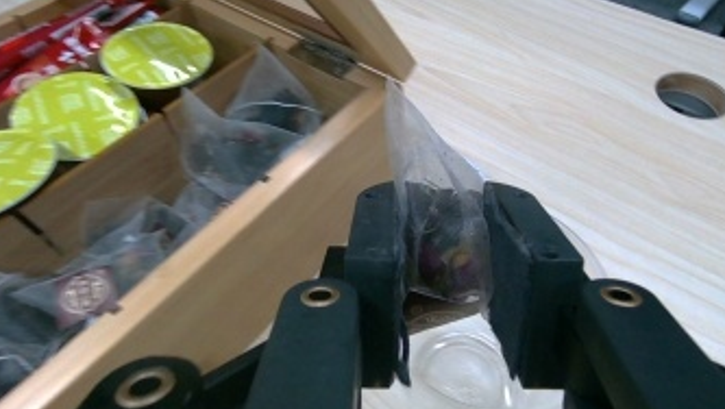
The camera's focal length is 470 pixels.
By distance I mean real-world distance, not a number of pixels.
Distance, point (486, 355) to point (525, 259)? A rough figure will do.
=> 16 centimetres.
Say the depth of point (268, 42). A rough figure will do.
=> 26 centimetres.
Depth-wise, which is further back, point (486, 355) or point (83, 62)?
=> Point (83, 62).
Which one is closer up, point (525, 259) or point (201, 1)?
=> Point (525, 259).
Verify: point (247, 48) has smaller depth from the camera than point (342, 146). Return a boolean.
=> False
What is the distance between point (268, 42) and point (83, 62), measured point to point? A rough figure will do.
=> 10 centimetres.
